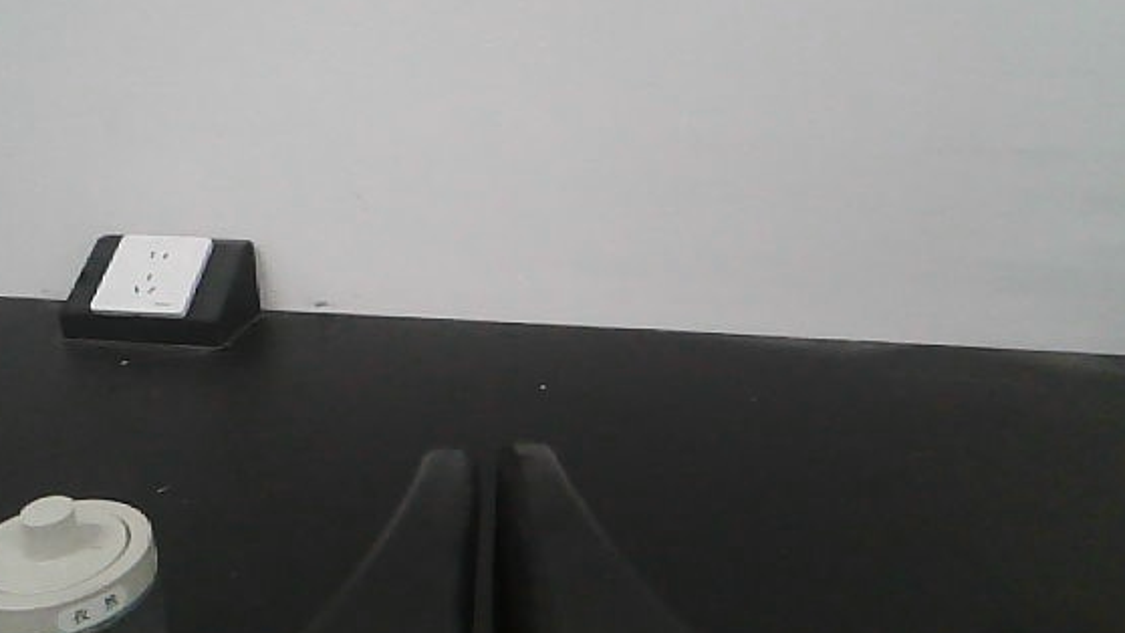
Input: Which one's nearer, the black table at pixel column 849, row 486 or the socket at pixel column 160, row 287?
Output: For the black table at pixel column 849, row 486 versus the socket at pixel column 160, row 287, closer to the camera is the black table.
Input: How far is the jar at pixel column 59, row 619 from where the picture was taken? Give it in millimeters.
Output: Measured from the camera, the jar at pixel column 59, row 619 is 411 mm away.
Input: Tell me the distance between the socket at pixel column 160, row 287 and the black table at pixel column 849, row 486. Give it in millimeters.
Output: Measured in 3D, the distance from the socket at pixel column 160, row 287 to the black table at pixel column 849, row 486 is 582 mm.
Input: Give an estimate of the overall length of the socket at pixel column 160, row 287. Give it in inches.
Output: The real-world length of the socket at pixel column 160, row 287 comes to approximately 6.3 in.
